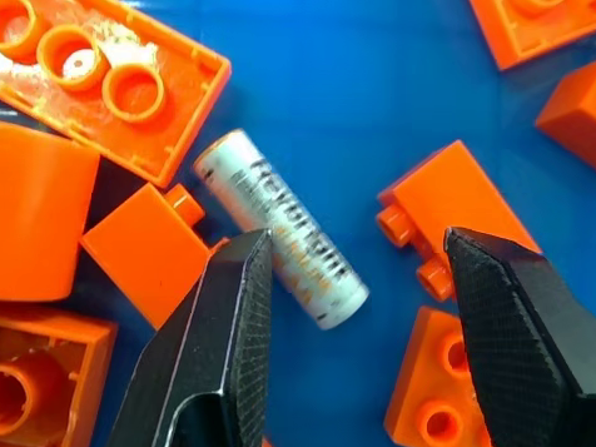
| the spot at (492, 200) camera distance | 11.3 cm |
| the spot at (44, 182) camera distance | 8.8 cm |
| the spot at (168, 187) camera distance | 11.4 cm |
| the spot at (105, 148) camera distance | 10.4 cm |
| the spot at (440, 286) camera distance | 11.3 cm |
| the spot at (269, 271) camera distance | 10.6 cm |
